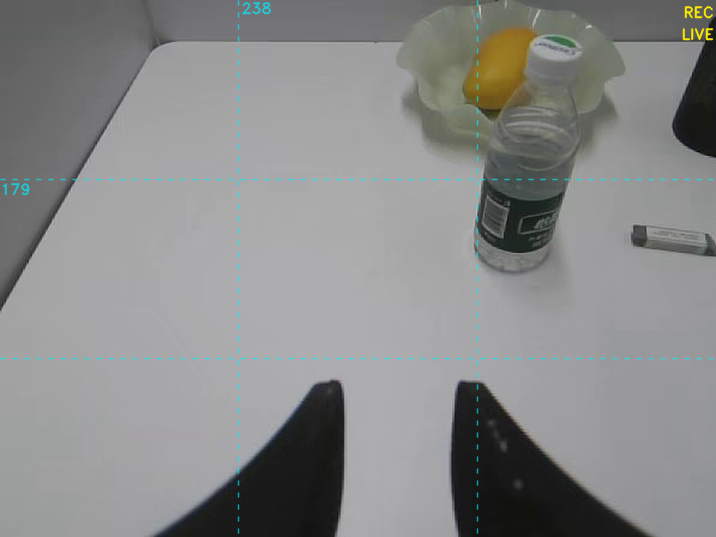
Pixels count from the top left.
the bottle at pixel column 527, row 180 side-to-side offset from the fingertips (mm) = right by 90
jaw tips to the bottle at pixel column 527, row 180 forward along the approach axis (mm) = 284
